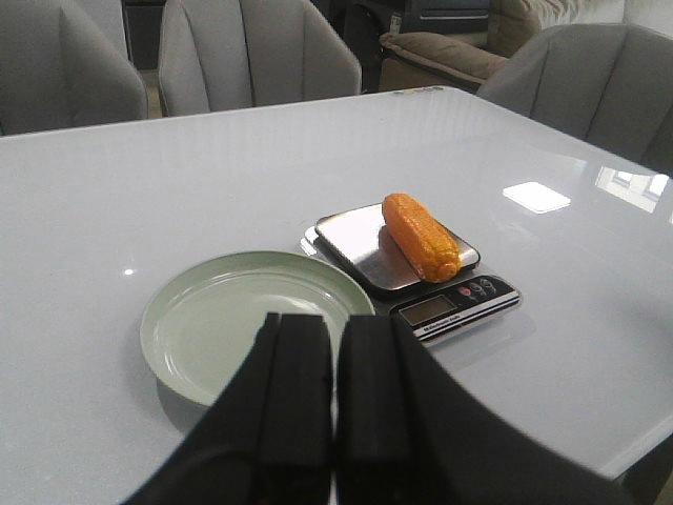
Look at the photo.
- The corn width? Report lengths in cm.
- 4.4 centimeters
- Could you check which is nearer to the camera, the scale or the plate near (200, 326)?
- the plate
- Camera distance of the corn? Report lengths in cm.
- 47.7 centimeters
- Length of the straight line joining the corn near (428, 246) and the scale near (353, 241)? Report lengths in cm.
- 9.1 centimeters
